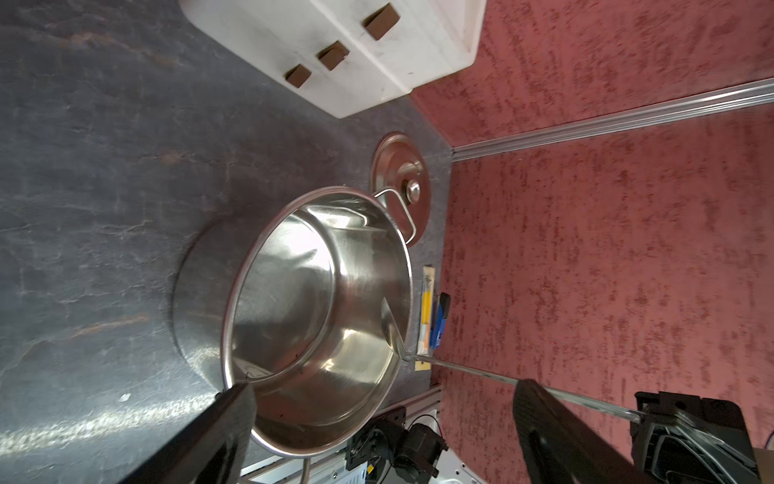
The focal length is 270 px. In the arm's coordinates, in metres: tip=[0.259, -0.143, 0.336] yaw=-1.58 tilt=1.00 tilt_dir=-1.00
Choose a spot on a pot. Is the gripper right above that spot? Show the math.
Pot: at (280, 291)
Spot straight below the gripper: (144, 293)
Gap right in the picture ≈ 0.161 m
Gap up in the picture ≈ -0.019 m
Picture right, in the arm's axes = (cos(yaw), sin(yaw)) = (cos(-1.58), sin(-1.58)) = (-0.009, -1.000)
Picture up, in the arm's axes = (-sin(yaw), cos(yaw)) = (1.000, -0.009)
Move = gap right × picture right + gap up × picture up = 0.161 × (-0.009, -1.000) + (-0.019) × (1.000, -0.009) = (-0.020, -0.161) m
New position = tip + move = (0.259, -0.143) + (-0.020, -0.161) = (0.239, -0.304) m
Length of the move = √((-0.020)² + (-0.161)²) = 0.162 m
Lined up (within 0.02 m)? 0.162 ≥ 0.02, so no
